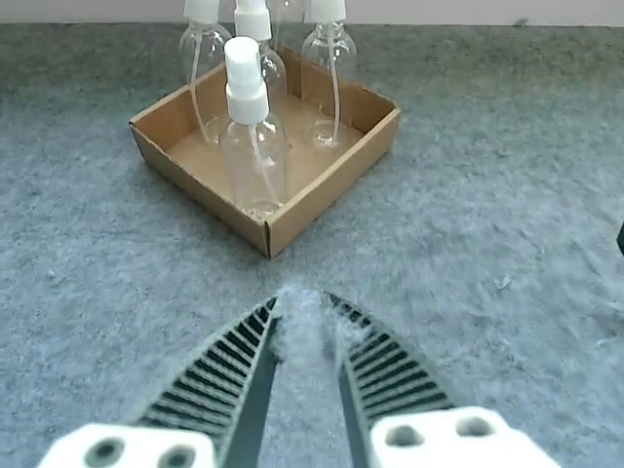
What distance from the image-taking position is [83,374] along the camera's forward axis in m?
0.268

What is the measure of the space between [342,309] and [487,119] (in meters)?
0.322

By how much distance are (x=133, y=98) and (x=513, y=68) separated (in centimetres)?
35.7

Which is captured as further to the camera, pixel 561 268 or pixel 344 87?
pixel 344 87

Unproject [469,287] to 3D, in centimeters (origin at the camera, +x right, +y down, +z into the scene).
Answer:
(10.5, 3.6, 29.3)

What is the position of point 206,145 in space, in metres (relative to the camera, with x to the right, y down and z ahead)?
(-0.088, -0.073, 0.369)

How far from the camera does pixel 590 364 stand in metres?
0.263

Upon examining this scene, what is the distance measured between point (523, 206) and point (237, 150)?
0.214 m

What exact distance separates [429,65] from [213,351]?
0.396 meters

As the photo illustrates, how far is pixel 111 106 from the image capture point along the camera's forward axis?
405 mm

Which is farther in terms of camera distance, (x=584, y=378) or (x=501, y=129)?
(x=501, y=129)

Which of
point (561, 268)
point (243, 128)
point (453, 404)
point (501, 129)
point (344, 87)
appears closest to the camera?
point (453, 404)

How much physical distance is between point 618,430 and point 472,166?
201mm

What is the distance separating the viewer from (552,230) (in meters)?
0.316

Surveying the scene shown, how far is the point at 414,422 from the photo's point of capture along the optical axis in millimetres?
78

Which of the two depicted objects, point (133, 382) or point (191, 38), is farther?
point (191, 38)

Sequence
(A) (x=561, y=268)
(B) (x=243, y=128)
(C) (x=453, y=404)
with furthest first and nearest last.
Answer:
(A) (x=561, y=268), (B) (x=243, y=128), (C) (x=453, y=404)

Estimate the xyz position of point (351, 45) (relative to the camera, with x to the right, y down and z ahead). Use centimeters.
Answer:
(2.8, -13.2, 30.9)

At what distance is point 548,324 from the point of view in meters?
0.278

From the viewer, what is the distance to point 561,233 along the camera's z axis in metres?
0.314

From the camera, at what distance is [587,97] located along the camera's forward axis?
15.43 inches

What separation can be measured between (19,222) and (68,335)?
0.364 feet

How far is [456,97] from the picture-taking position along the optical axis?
398mm
